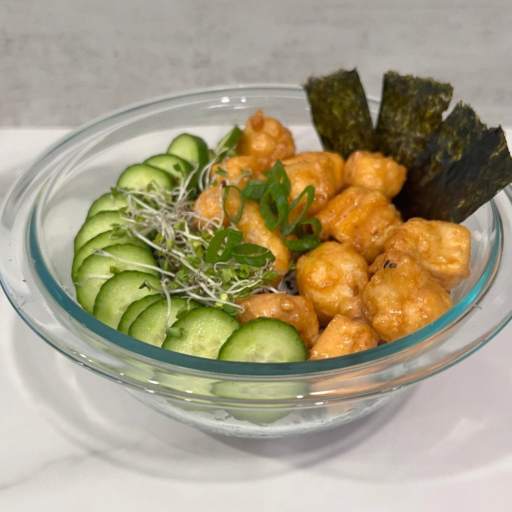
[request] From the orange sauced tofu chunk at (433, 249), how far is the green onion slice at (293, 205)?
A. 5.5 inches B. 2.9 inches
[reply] B
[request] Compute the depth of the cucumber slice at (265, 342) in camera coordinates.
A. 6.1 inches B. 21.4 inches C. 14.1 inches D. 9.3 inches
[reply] C
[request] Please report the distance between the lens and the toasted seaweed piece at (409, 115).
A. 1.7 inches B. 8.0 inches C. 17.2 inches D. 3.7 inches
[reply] C
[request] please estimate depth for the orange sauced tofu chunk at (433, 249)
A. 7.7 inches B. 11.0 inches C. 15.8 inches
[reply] C
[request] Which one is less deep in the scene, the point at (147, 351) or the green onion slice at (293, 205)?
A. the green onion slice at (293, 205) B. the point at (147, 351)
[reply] B
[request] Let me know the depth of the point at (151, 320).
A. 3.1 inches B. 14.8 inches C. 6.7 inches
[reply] B
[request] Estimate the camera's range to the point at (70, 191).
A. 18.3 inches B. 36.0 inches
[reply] A
